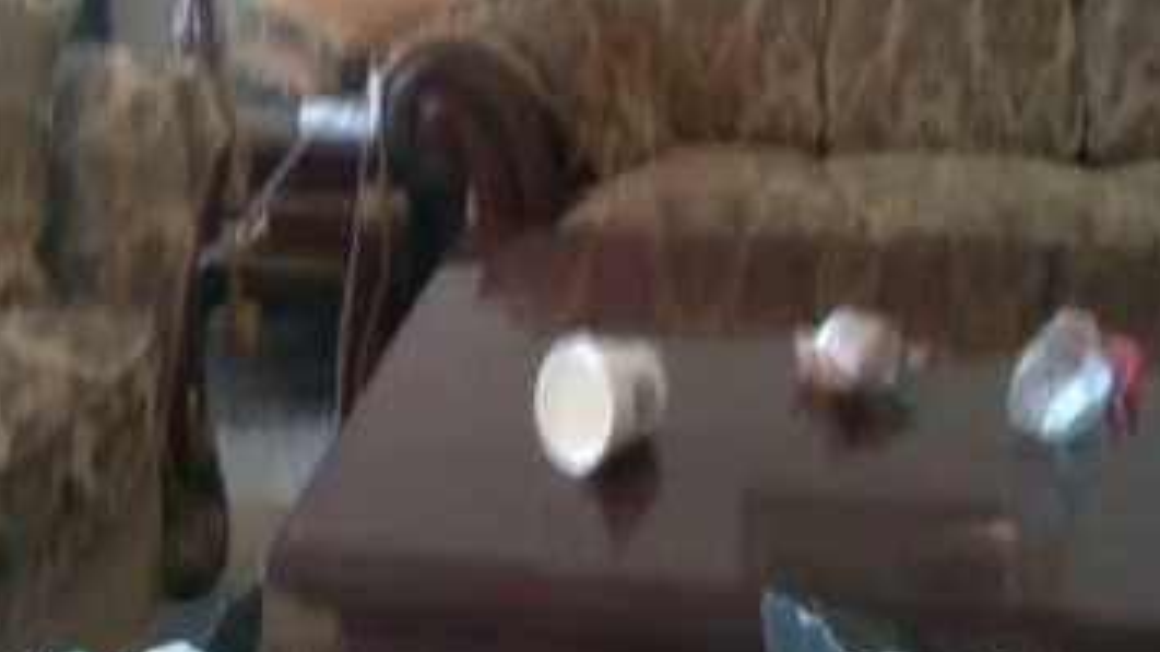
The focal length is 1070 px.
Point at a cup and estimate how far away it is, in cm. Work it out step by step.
Pixel: (601, 404)
Edge pixels: (532, 400), (662, 415)
Size in the image = √((662 - 532)² + (415 - 400)²) = 131 px
True size ≈ 10.8 cm
Depth = focal length × true size / size in the image = 1070 × 10.8 / 131 = 88.2 cm
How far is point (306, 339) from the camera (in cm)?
220.1
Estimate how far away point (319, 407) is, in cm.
224.5
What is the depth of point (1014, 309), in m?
1.162
